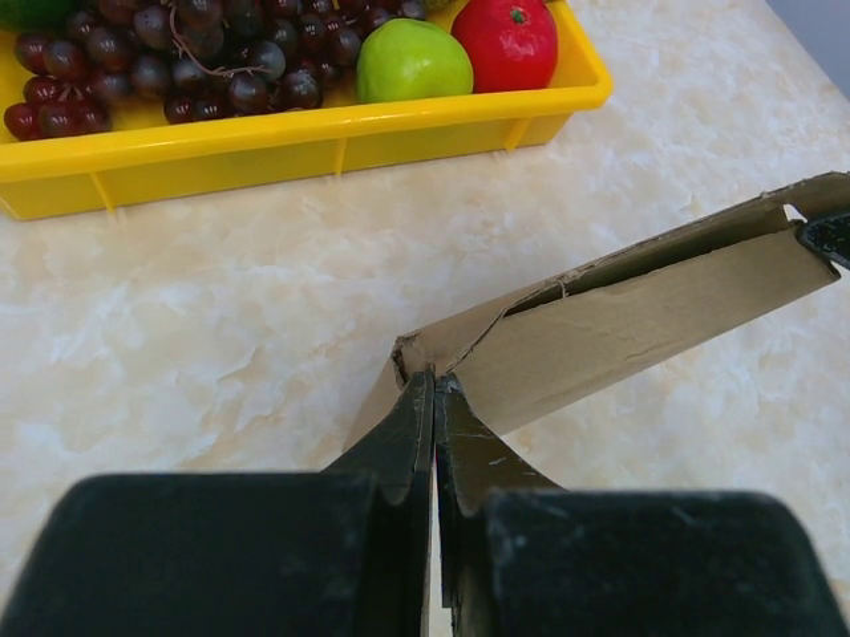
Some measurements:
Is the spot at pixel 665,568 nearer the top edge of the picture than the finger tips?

No

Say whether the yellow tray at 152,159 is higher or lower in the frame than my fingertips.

Higher

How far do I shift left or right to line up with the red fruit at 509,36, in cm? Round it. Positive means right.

+4

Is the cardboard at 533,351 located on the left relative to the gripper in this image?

No

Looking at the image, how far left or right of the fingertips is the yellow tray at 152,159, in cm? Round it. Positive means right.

-13

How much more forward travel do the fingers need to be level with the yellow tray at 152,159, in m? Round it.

0.13

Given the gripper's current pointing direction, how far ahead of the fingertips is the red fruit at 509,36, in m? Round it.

0.26

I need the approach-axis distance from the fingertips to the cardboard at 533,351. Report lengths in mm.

16

